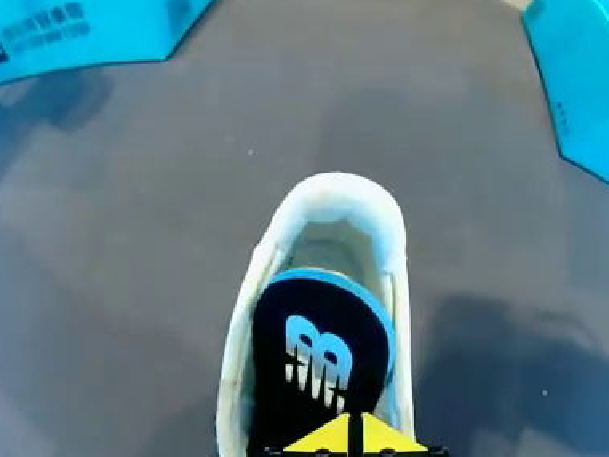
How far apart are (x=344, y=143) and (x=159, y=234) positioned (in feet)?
0.498

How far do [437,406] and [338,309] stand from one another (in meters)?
0.146

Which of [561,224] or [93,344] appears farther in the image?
[561,224]

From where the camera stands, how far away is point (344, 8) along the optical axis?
324mm

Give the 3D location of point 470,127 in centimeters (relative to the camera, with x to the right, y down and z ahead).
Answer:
(14.7, -10.0, 27.5)

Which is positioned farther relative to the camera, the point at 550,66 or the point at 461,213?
the point at 550,66

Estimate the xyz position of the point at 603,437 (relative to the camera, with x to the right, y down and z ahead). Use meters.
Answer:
(0.286, 0.189, 0.179)

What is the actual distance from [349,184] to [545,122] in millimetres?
329

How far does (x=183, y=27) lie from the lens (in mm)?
284

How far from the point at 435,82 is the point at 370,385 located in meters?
0.291

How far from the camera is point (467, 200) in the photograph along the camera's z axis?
9.75 inches

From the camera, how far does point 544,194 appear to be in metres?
0.259

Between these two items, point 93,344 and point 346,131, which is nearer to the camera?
point 93,344

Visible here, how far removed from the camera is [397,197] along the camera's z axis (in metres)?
0.243

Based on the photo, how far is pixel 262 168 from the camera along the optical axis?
244mm

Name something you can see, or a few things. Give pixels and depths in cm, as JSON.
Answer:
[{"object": "shoe", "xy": [326, 229], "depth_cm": 12.2}]

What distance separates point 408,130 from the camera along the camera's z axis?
0.266 m

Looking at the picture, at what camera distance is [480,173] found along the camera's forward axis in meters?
0.258
